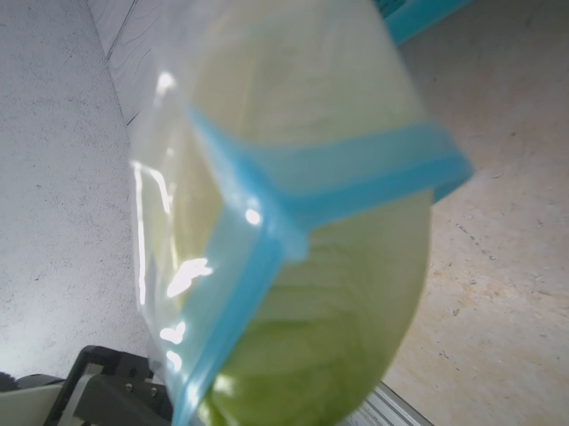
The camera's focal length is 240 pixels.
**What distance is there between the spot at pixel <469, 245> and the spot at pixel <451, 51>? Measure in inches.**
Roughly 5.5 in

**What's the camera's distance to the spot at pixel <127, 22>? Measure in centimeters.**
Roughly 49.5 cm

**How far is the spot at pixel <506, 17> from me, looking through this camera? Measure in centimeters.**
Roughly 16.7 cm

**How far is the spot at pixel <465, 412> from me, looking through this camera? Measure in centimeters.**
Roughly 24.0 cm

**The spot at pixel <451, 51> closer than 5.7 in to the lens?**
No

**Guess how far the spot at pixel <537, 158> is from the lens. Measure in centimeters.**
Roughly 16.8 cm

